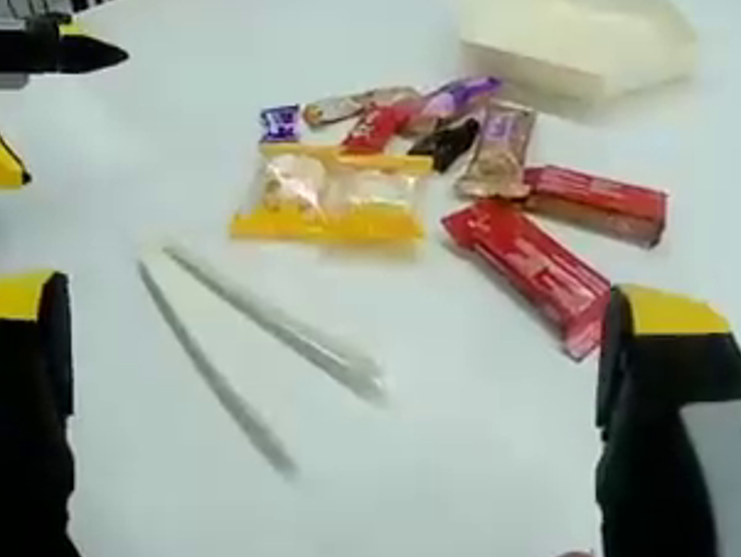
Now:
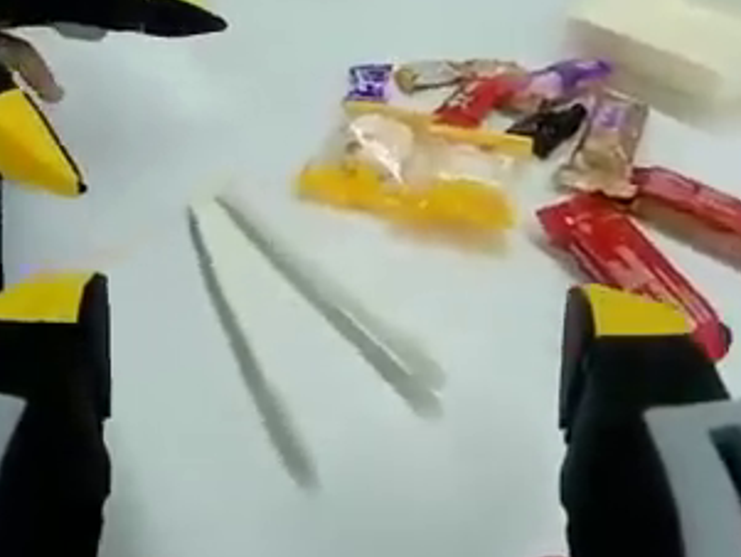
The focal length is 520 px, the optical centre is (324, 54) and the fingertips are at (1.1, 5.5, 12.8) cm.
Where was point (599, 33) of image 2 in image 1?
[486, 52]
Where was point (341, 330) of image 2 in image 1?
[286, 342]
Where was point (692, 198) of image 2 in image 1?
[583, 189]
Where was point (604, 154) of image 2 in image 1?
[496, 161]
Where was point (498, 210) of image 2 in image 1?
[408, 224]
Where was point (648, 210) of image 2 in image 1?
[543, 205]
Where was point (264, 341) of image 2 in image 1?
[221, 357]
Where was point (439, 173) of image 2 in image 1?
[351, 199]
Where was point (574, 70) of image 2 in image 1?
[464, 88]
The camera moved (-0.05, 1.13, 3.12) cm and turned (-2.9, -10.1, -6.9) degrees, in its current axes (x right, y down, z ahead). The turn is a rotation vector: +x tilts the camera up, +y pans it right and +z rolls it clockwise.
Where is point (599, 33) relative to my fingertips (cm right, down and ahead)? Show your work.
Same point in image 1: (486, 52)
Lens distortion: too large to triangulate
Depth by eye ~ 29.4 cm
Right of the camera ~ 17.3 cm
Down from the camera ~ -1.4 cm
From the fingertips = (right, down, depth) - fingertips = (17.3, -1.4, 29.4) - (1.1, 5.5, 12.8) = (16.2, -6.9, 16.6) cm
If I closed now, would that point be between the fingertips? no
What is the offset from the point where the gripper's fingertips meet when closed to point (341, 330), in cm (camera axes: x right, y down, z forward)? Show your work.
Same point in image 1: (286, 342)
Lens distortion: too large to triangulate
Depth by eye ~ 16.2 cm
Right of the camera ~ 0.6 cm
Down from the camera ~ 9.6 cm
From the fingertips = (right, down, depth) - fingertips = (0.6, 9.6, 16.2) - (1.1, 5.5, 12.8) = (-0.5, 4.1, 3.4) cm
If I closed now, would that point be between the fingertips? no
